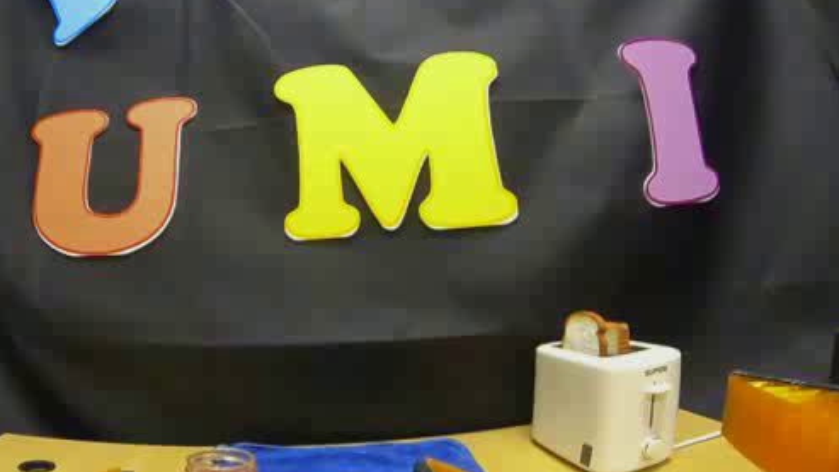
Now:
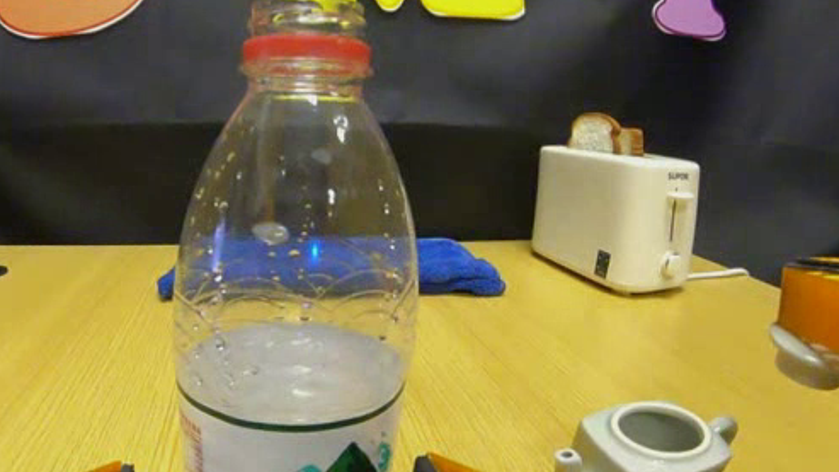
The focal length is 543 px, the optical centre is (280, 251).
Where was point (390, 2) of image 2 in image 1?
[391, 220]
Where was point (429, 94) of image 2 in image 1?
[431, 308]
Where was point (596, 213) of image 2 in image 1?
[580, 412]
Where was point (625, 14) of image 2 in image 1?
[616, 196]
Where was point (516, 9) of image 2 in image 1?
[510, 212]
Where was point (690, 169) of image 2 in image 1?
[669, 358]
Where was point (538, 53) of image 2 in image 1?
[533, 252]
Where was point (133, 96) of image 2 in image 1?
[164, 314]
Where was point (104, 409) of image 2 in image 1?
out of view
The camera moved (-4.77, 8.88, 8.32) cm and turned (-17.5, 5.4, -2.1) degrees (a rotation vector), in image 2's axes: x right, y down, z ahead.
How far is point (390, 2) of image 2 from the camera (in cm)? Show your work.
Same point in image 1: (391, 220)
Lens distortion: too large to triangulate
Depth by eye ≈ 60.1 cm
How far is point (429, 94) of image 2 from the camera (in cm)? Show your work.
Same point in image 1: (431, 308)
Lens distortion: too large to triangulate
Depth by eye ≈ 62.2 cm
